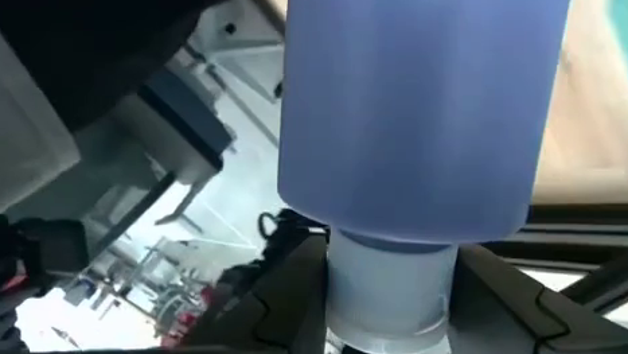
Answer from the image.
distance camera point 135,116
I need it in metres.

It's roughly 1.370 metres from the lens.

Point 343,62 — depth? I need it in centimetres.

Roughly 7.6 centimetres.

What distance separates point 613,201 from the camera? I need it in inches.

Maybe 11.9 inches.

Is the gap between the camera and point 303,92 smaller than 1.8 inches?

No

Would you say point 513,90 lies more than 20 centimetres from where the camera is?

No

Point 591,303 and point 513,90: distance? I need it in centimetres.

It comes to 26.3 centimetres.

